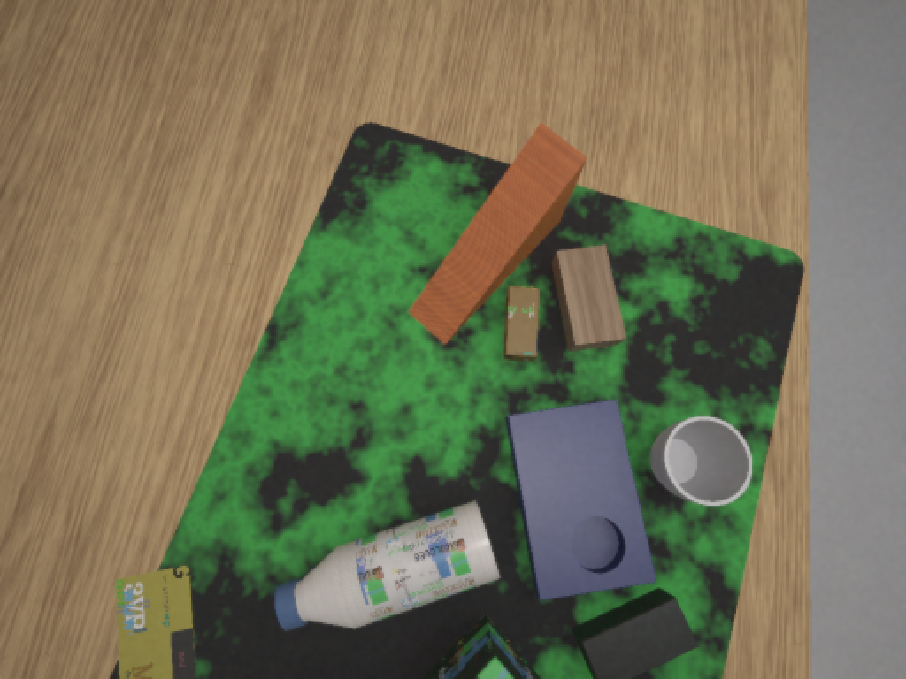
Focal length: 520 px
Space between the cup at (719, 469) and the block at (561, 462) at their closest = 1.5 centimeters
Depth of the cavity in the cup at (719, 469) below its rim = 5.4 centimeters
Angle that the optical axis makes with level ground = 76°
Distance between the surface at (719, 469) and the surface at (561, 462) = 11.5 centimeters
